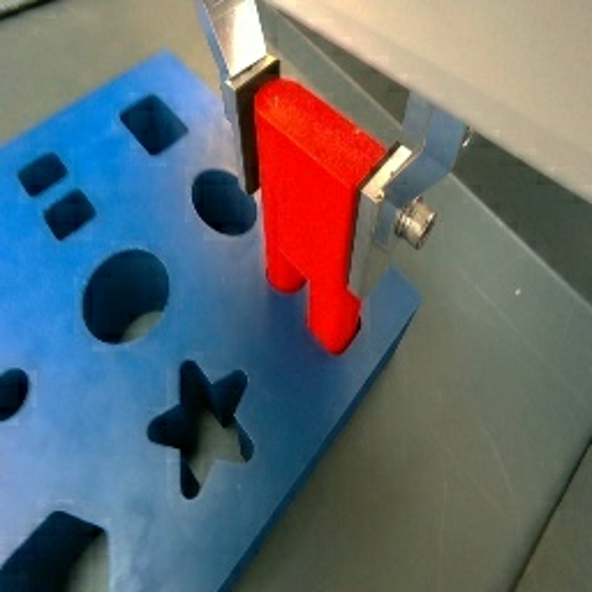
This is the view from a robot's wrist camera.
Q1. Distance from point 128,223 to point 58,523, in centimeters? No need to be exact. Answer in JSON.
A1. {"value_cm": 11}

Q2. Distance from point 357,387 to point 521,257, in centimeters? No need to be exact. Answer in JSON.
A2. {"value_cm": 18}

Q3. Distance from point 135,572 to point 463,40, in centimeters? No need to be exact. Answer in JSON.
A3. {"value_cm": 16}

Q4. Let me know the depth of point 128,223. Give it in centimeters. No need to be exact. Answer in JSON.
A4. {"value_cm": 20}

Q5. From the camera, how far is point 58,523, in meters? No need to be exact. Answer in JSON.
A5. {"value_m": 0.15}

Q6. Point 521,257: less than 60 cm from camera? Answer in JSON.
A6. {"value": true}

